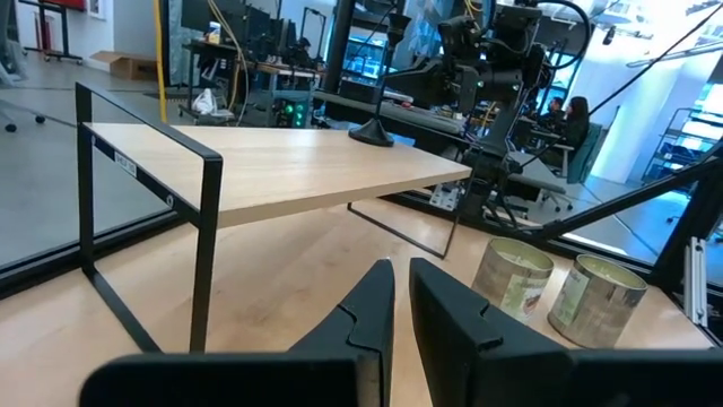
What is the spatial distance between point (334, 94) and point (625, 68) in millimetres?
3996

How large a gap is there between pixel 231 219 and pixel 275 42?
4195mm

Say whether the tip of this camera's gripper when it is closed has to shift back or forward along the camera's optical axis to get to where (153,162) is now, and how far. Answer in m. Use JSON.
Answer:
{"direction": "forward", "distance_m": 0.134}

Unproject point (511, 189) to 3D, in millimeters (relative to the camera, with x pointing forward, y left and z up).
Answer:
(1086, -436, 53)

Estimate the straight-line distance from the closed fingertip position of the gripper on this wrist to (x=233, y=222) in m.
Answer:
0.146

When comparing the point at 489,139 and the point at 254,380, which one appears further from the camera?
the point at 489,139

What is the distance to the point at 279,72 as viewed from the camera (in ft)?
13.136

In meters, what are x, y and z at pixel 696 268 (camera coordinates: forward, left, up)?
(0.604, -0.554, -0.102)

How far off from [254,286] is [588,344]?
1.289 feet

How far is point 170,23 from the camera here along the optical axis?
13.066 feet

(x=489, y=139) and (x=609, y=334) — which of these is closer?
(x=609, y=334)

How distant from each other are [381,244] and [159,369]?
0.535 meters

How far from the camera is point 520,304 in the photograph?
40.7 cm

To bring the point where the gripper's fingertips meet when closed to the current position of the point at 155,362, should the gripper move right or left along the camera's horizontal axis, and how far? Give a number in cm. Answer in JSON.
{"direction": "left", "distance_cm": 3.0}

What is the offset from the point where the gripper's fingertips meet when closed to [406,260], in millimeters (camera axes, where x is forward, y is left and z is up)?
(428, -51, -59)

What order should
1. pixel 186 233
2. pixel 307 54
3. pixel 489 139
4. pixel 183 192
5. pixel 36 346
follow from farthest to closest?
pixel 307 54
pixel 489 139
pixel 186 233
pixel 36 346
pixel 183 192

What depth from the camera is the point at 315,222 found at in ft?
1.925

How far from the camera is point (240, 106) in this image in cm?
394.8

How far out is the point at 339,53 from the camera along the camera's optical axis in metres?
1.112

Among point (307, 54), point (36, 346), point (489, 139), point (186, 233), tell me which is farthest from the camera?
point (307, 54)

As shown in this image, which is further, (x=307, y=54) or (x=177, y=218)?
(x=307, y=54)

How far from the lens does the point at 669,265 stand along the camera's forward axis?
0.655m

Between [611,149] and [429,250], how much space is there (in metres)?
4.264

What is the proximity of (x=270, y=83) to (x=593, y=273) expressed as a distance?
406.7 centimetres

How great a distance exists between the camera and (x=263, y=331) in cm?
33.0

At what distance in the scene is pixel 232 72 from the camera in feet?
12.544

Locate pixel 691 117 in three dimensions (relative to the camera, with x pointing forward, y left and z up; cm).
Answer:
(358.7, -324.6, 89.4)
